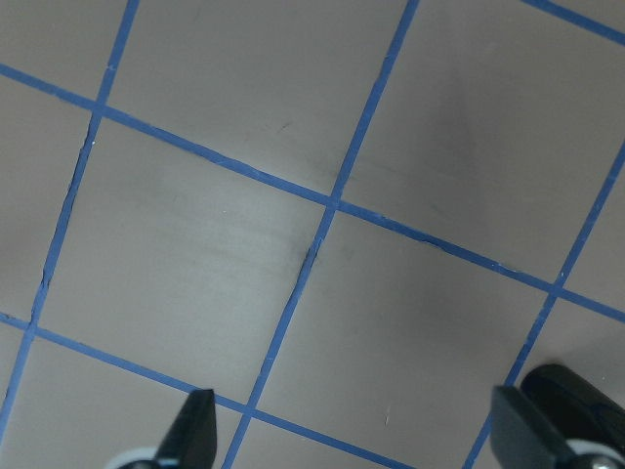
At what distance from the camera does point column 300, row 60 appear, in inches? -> 17 inches
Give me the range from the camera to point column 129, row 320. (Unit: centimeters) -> 47 centimeters
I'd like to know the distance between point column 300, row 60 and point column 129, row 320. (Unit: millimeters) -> 311 millimeters
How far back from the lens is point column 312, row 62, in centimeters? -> 42 centimeters
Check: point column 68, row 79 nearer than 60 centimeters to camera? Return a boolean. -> true
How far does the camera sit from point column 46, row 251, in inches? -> 18 inches
